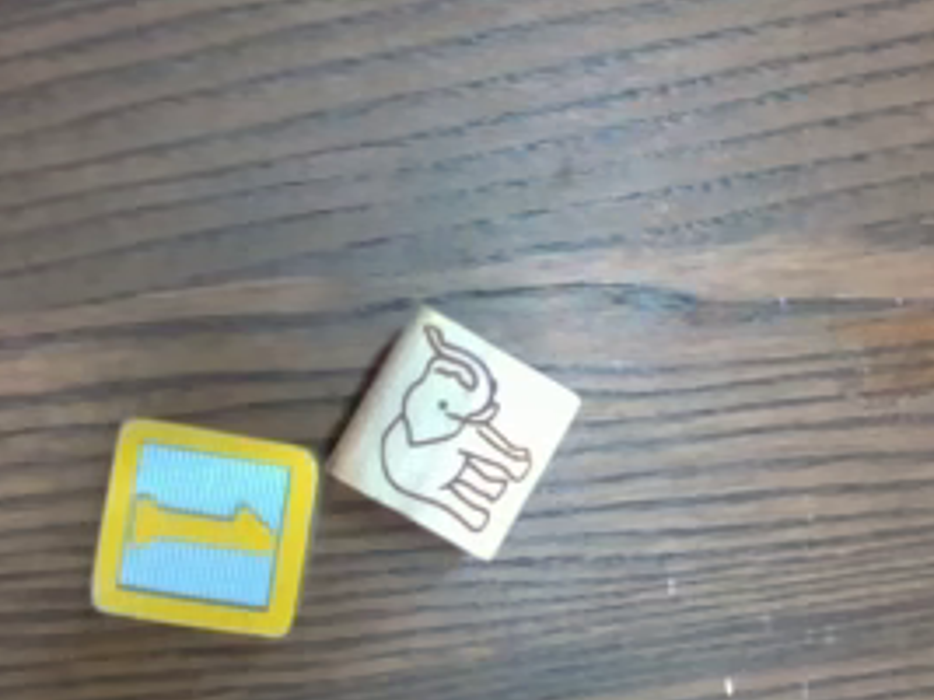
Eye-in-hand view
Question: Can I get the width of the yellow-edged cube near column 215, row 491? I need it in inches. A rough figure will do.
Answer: 1

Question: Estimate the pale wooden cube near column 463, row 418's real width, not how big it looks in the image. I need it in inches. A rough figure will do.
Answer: 1

